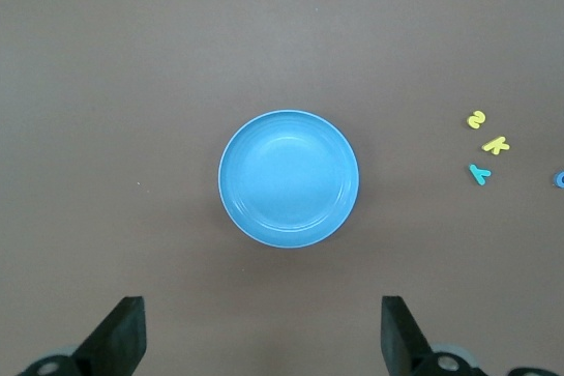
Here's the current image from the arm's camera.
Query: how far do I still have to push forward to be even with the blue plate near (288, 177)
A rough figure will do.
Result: 42 centimeters.
